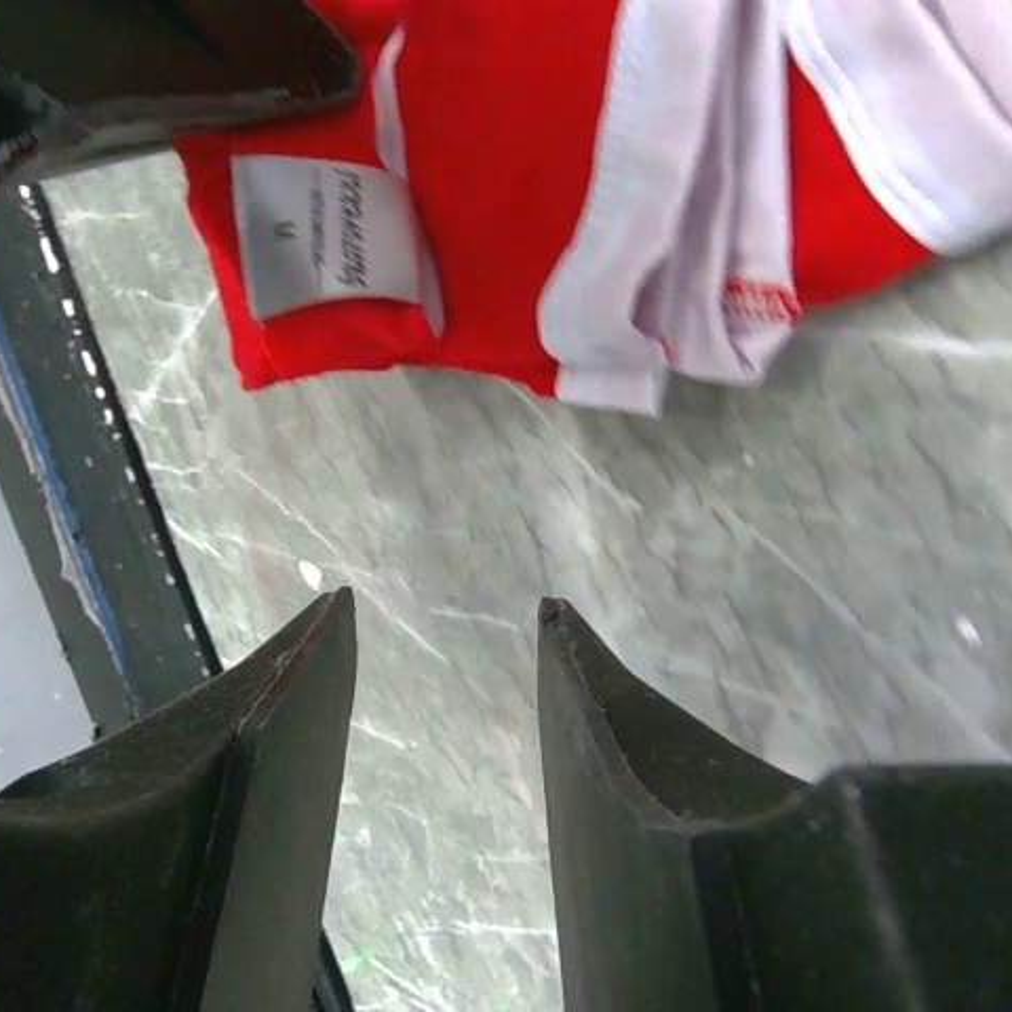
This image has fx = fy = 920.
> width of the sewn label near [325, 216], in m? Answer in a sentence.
Side to side, the width of the sewn label near [325, 216] is about 0.034m.
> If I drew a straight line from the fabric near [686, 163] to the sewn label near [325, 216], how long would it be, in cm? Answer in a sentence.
A straight line from the fabric near [686, 163] to the sewn label near [325, 216] would be 7.1cm long.
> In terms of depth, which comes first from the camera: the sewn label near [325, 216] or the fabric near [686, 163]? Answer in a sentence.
Measured from the camera, the closer of the sewn label near [325, 216] and the fabric near [686, 163] is the fabric.
